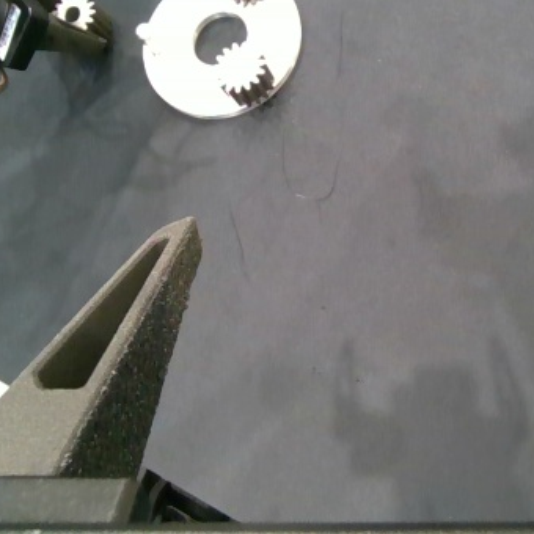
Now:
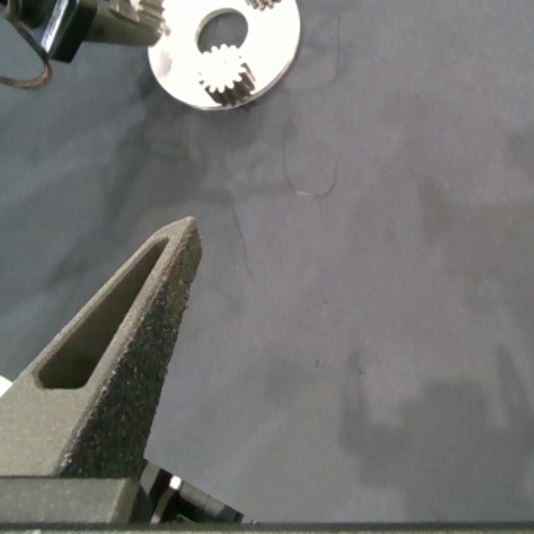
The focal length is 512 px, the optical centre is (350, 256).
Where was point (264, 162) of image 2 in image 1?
[263, 163]
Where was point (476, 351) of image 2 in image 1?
[475, 361]
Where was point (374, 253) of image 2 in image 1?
[374, 260]
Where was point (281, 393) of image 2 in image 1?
[277, 399]
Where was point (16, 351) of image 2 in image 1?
[5, 348]
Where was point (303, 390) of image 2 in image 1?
[299, 397]
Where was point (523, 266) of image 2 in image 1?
[525, 276]
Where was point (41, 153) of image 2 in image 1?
[33, 146]
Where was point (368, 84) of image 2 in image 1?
[371, 84]
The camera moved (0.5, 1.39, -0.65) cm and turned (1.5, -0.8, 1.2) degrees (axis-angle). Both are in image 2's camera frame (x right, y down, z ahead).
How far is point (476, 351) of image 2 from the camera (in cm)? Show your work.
In image 1: (475, 361)
Lens distortion: small
With the camera's turn undone = (475, 361) rotated by (-1.5, 0.8, -1.2) degrees = (486, 373)
Shift in y = 373 - 351 = 22 px
Pixels from centre = 373 - 256 = 117 px
Depth = (focal length * move down - pixels from centre * move ahead) / shift = (512 * 1.39 - 117 * (-0.65)) / 22 = (711.68 - (-76.05)) / 22 = 787.73 / 22 = 35.8 cm
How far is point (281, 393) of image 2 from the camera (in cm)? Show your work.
In image 1: (277, 399)
Lens distortion: small
With the camera's turn undone = (277, 399) rotated by (-1.5, 0.8, -1.2) degrees = (287, 415)
Shift in y = 415 - 393 = 22 px
Pixels from centre = 415 - 256 = 159 px
Depth = (focal length * move down - pixels from centre * move ahead) / shift = (512 * 1.39 - 159 * (-0.65)) / 22 = (711.68 - (-103.35)) / 22 = 815.03 / 22 = 37.0 cm
